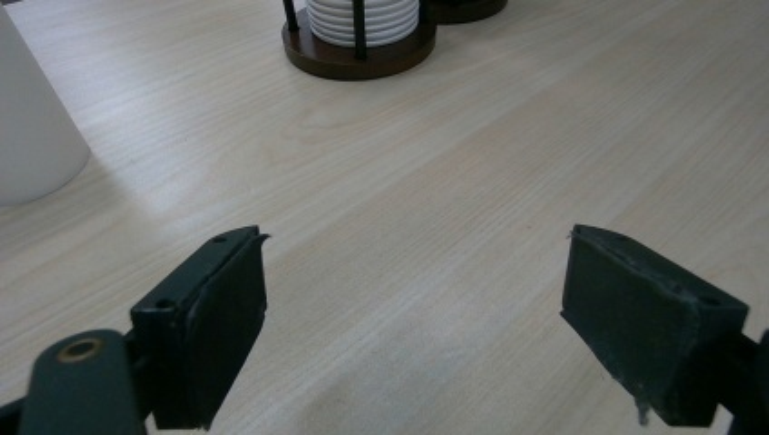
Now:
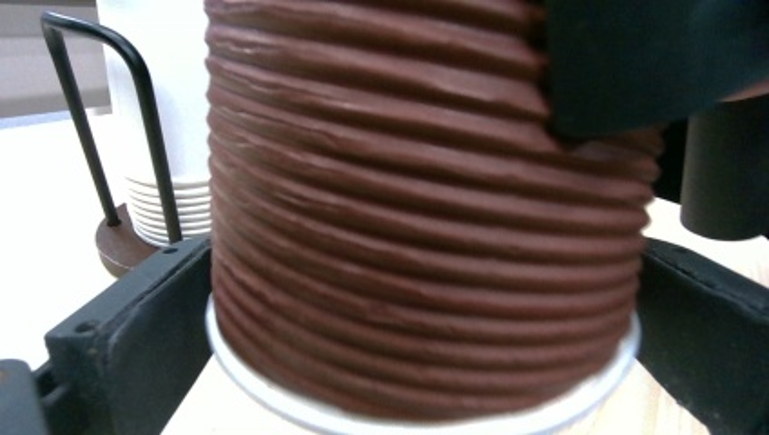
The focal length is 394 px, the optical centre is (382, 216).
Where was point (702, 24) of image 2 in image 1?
out of view
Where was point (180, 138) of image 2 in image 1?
out of view
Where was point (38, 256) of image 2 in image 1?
[242, 58]
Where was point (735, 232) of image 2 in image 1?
out of view
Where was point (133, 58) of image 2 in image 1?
out of view
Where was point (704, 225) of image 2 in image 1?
out of view
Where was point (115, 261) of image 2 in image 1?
[307, 57]
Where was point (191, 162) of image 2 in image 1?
out of view
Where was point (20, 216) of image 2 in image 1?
[214, 31]
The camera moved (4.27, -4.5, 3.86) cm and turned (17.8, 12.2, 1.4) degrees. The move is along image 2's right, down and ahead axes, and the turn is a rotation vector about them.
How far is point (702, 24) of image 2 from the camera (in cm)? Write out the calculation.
Match in image 1: out of view, so can't triangulate
Estimated depth ≈ 2.9 cm
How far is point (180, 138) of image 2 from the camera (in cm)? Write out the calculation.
Match in image 1: out of view, so can't triangulate
Estimated depth ≈ 19.4 cm
